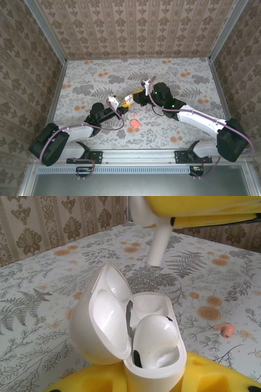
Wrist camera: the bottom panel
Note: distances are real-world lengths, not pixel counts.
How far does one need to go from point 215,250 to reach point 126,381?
1.977 feet

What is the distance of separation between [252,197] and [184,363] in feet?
0.17

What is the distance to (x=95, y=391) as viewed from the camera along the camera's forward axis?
0.237 feet

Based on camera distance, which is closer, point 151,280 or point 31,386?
point 31,386

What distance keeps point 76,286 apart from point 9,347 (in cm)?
16.5

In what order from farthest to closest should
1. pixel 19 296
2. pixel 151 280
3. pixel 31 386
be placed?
pixel 151 280 > pixel 19 296 > pixel 31 386

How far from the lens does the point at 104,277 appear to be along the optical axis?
8.9 centimetres

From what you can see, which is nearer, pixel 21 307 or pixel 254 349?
pixel 254 349

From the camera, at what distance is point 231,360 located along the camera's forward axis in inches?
11.19

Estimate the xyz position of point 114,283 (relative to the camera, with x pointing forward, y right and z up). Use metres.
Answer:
(0.099, -0.007, 0.005)

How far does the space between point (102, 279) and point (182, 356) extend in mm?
42

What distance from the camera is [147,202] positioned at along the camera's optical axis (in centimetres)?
7.4

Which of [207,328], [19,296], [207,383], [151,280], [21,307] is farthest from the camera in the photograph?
[151,280]

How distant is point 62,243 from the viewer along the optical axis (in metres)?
0.67

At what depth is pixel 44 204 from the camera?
1.896ft

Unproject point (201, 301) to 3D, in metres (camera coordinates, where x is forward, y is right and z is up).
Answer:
(0.395, 0.134, -0.014)

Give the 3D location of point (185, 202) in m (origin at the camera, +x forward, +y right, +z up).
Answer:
(0.066, 0.018, 0.029)

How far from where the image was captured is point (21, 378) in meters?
0.28

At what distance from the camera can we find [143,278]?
1.532 feet

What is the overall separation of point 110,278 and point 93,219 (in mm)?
684

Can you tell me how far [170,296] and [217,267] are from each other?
178mm

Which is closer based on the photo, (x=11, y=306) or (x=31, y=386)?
(x=31, y=386)

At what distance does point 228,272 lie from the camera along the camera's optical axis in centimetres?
48.8
